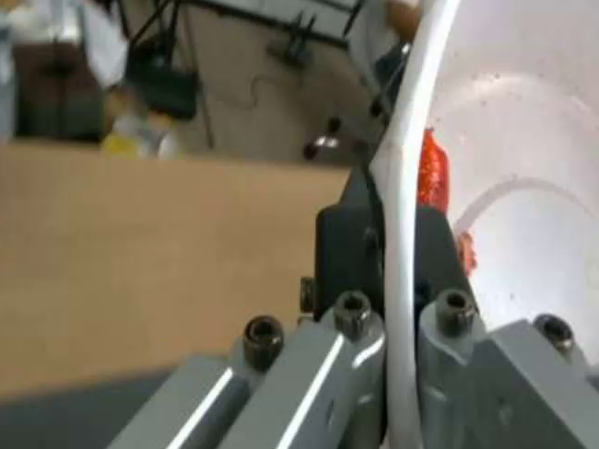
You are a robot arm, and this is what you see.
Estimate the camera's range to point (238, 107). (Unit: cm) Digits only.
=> 245.3
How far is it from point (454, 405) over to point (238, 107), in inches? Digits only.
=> 96.0
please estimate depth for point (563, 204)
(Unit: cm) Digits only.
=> 20.6
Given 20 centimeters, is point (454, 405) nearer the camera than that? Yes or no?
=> Yes
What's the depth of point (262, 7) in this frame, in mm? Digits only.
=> 3070
